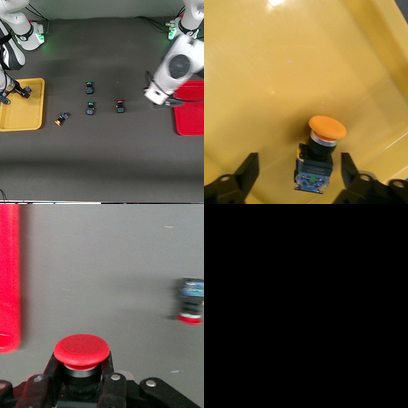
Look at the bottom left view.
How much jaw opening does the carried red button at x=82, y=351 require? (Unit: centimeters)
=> 3.9 cm
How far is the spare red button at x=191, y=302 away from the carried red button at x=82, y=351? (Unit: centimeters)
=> 27.2 cm
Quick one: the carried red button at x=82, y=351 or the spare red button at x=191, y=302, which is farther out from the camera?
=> the spare red button
